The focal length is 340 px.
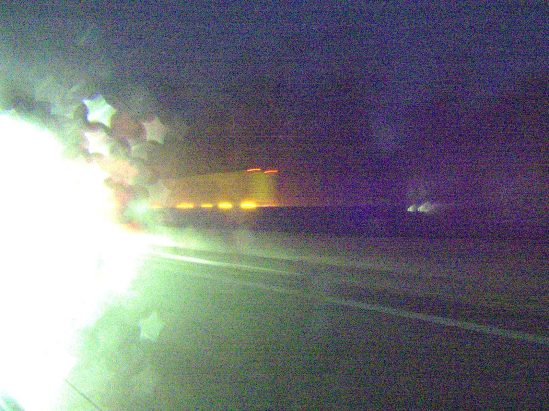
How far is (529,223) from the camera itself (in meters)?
6.14

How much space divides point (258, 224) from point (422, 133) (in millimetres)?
28532

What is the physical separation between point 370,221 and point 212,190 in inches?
1037

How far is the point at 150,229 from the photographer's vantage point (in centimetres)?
1139

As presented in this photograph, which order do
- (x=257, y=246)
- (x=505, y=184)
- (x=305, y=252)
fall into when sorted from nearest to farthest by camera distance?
(x=305, y=252) → (x=257, y=246) → (x=505, y=184)

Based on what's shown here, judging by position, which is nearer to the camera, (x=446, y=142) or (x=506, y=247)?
(x=506, y=247)

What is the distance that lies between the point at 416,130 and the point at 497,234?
29.6 metres

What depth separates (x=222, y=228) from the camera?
9.13 m

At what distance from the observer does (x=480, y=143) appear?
3055 cm

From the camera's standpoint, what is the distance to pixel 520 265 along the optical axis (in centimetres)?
512

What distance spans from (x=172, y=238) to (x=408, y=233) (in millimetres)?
6965

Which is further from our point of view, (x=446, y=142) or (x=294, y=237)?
(x=446, y=142)

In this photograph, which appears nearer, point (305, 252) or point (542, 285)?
point (542, 285)

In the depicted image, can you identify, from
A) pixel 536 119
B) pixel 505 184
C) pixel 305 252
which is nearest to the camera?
pixel 305 252

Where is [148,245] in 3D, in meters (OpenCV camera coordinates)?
(-4.25, 1.30, 11.26)

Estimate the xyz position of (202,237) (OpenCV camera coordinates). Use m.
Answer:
(-2.04, 0.88, 9.57)

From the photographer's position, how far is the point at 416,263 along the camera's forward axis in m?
6.02

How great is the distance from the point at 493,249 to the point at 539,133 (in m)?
28.8

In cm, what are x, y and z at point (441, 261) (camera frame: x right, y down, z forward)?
(272, 89, 577)

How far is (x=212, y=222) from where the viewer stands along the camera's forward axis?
419 inches

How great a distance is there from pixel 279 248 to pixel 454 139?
1160 inches

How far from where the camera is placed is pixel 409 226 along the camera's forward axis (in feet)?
23.0

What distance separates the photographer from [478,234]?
5.92 meters
